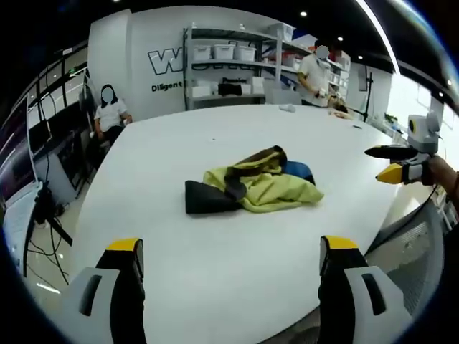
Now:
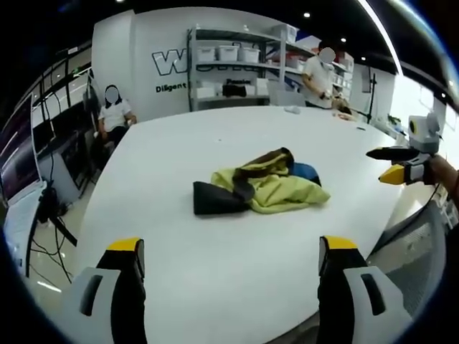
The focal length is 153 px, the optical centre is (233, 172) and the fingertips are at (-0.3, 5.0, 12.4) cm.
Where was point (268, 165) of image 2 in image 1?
[260, 164]
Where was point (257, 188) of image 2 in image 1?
[249, 186]
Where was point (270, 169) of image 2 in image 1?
[263, 168]
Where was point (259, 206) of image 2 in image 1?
[251, 204]
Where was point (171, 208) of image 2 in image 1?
[164, 208]
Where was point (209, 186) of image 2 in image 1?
[202, 186]
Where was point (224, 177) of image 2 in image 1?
[217, 176]
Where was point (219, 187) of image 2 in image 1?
[212, 186]
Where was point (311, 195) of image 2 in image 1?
[304, 194]
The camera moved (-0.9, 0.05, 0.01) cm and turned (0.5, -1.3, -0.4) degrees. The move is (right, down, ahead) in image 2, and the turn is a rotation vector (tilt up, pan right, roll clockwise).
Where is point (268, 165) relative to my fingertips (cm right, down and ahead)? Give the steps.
In image 1: (260, 164)
Lens distortion: small
Without the rotation = (260, 164) rotated by (-0.5, 1.3, 0.4) degrees = (264, 166)
Parallax in x = 264 - 268 = -4 px, too small to triangulate
Depth by eye ≈ 34.2 cm
Right of the camera ≈ 8.1 cm
Down from the camera ≈ -1.5 cm
From the fingertips = (right, down, depth) - fingertips = (8.1, -1.5, 34.2) - (-0.3, 5.0, 12.4) = (8.4, -6.5, 21.8) cm
Is that point where the fingertips would close? no
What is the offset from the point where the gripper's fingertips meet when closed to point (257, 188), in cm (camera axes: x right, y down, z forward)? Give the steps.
In image 1: (249, 186)
Lens distortion: small
Without the rotation = (249, 186) rotated by (-0.5, 1.3, 0.4) degrees = (252, 188)
Parallax in x = 252 - 257 = -5 px, too small to triangulate
Depth by eye ≈ 32.0 cm
Right of the camera = (x - centre x) · depth / focal length = (257 - 233) · 32.0 / 153 = 5.0 cm
Down from the camera = (y - centre y) · depth / focal length = (188 - 172) · 32.0 / 153 = 3.3 cm
From the fingertips = (right, down, depth) - fingertips = (5.0, 3.3, 32.0) - (-0.3, 5.0, 12.4) = (5.3, -1.7, 19.6) cm
Is that point where the fingertips would close? no
